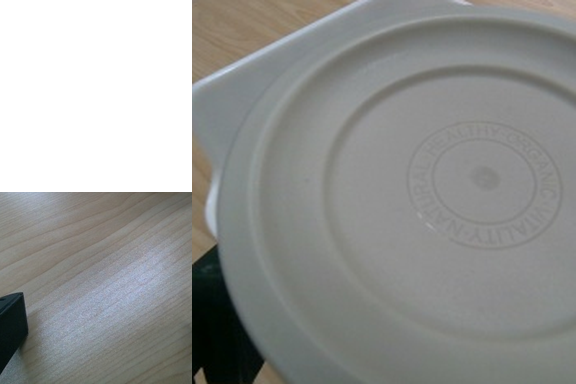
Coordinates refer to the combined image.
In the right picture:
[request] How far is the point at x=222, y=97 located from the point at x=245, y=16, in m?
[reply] 0.253 metres.
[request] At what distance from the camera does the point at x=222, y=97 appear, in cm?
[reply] 14.7 centimetres.
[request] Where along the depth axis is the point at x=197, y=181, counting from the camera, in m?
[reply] 0.237 metres.
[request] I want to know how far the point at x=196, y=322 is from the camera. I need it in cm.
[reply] 6.8 centimetres.
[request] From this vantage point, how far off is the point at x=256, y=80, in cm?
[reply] 15.6 centimetres.
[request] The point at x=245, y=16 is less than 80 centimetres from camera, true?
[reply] Yes.
